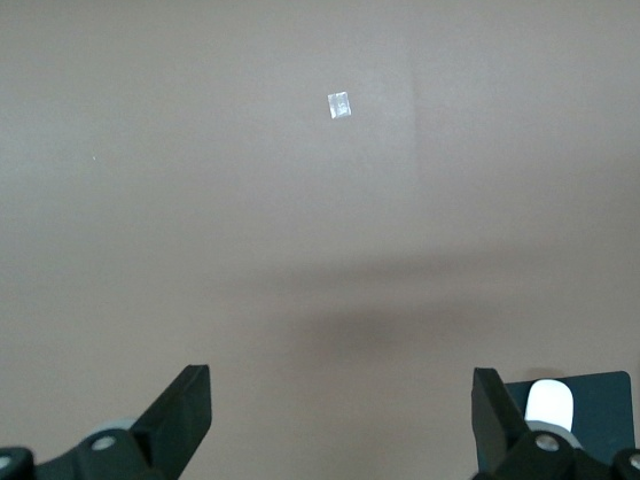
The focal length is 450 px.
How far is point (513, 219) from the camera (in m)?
0.556
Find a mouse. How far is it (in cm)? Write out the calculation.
Position in the image: (548, 401)
Opposite edges: (528, 397), (572, 409)
Apparent span = √((572 - 528)² + (409 - 397)²) = 46 px
Actual span ≈ 5.7 cm
Depth = focal length · actual span / apparent span = 450 · 5.7 / 46 = 55.8 cm
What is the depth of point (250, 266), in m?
0.573
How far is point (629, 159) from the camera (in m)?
0.544
